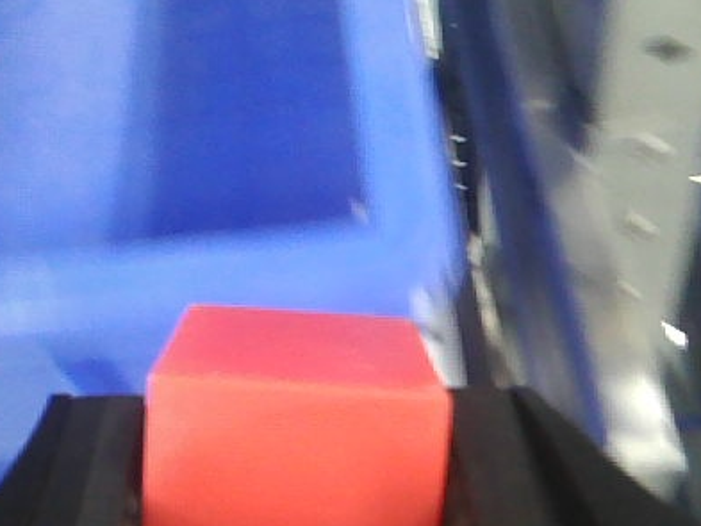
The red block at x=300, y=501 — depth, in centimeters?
Approx. 9.6 centimeters.
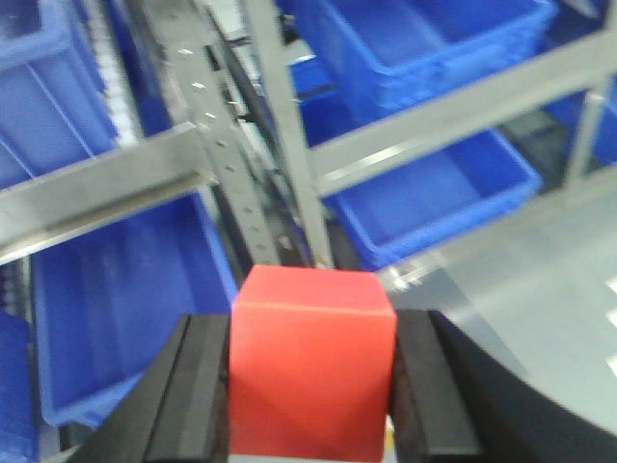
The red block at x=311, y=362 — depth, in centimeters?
Approx. 9.9 centimeters.
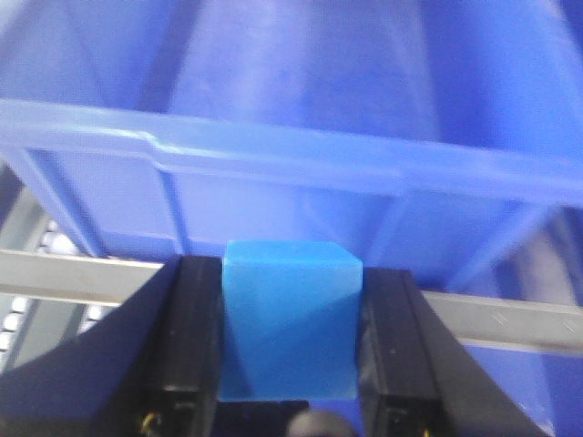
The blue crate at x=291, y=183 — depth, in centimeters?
Approx. 22.4 centimeters.
